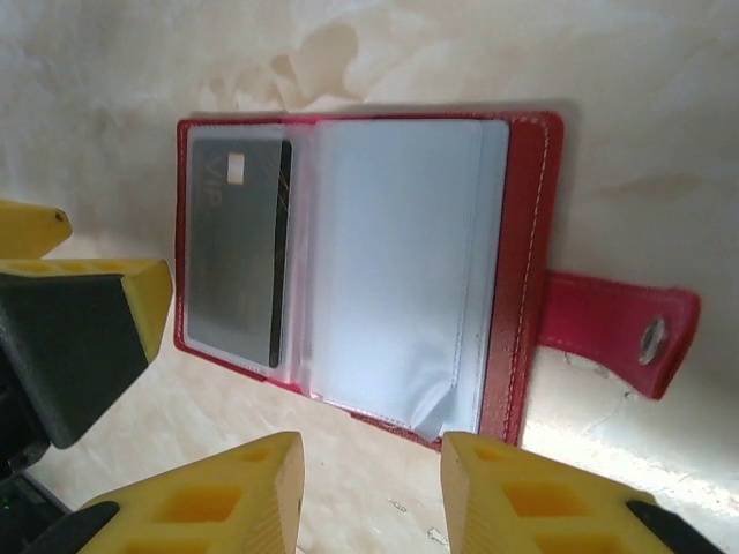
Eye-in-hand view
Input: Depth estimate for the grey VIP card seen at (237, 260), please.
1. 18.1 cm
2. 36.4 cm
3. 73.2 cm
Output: 1.
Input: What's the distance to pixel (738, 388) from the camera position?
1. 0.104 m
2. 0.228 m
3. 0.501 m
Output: 1.
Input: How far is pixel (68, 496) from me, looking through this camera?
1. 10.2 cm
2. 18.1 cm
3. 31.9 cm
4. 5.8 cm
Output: 3.
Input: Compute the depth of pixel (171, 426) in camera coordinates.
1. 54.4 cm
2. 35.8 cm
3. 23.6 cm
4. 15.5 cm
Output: 3.
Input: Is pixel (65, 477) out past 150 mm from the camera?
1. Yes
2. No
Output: 1.
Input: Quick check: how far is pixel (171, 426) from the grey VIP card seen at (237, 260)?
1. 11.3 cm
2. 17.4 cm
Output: 1.
